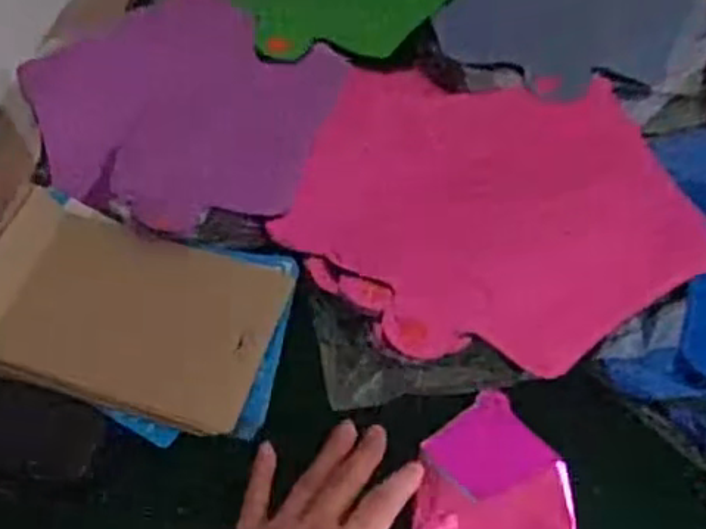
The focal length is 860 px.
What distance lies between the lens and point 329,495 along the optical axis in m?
0.44

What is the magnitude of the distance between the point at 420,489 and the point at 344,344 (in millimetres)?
101

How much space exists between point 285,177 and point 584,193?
19.7cm

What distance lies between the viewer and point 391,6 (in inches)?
28.01

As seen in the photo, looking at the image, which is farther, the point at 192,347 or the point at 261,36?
the point at 261,36

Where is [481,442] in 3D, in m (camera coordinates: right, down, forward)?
(0.070, 0.099, 0.486)

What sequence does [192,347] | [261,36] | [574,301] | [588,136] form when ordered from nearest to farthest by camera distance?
[192,347]
[574,301]
[588,136]
[261,36]

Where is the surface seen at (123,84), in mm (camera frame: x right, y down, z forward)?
(-176, -138, 652)

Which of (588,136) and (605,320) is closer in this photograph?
(605,320)

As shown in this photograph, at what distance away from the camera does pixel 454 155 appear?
2.022 ft

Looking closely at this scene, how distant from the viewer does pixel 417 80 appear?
666 mm

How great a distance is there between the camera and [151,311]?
502 mm

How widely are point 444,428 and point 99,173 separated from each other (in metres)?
0.29

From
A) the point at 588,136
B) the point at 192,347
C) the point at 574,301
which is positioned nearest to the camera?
the point at 192,347

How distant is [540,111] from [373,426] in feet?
0.93

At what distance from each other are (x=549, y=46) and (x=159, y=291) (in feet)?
1.21

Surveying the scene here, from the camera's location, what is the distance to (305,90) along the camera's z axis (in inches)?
25.86

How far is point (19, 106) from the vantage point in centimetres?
61.5

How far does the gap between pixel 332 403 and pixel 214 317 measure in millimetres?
85

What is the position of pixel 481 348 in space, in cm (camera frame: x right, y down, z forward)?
(7.5, 5.0, 52.4)

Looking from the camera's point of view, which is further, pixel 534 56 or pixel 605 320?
pixel 534 56

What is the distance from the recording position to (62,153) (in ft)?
1.95

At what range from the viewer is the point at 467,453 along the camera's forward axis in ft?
1.58
